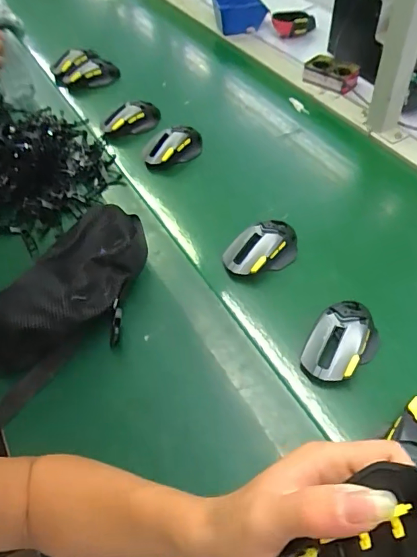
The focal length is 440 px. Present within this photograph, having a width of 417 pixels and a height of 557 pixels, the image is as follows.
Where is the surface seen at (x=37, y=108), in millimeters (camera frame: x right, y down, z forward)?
(-329, -327, 869)

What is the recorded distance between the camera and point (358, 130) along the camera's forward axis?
2.572ft

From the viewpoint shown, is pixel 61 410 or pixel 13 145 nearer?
pixel 61 410

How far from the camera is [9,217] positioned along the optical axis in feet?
2.26

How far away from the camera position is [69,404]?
1.702 ft

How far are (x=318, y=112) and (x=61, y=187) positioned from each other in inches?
19.04

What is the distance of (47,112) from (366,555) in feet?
2.84

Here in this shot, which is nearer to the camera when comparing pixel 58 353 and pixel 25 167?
pixel 58 353

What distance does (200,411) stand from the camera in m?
0.51

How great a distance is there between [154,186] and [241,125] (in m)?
0.22

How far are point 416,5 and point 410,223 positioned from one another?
11.80 inches

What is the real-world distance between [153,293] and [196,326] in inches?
2.82

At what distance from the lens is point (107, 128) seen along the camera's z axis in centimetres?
81.3

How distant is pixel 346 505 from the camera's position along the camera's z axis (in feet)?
0.63

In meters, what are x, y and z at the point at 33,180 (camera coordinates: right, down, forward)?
(-0.277, -0.156, 0.714)

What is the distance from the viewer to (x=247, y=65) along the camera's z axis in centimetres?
95.7

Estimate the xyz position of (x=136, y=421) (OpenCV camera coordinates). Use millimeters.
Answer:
(-83, 166, 513)

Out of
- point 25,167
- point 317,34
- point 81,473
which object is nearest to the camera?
point 81,473

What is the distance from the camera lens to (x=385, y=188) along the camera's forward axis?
2.377 ft

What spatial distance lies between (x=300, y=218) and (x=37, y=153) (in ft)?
1.46

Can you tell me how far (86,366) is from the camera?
1.744 ft

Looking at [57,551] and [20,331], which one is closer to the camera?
[57,551]

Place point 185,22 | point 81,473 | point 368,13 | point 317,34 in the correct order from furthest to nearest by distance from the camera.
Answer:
point 185,22
point 317,34
point 368,13
point 81,473
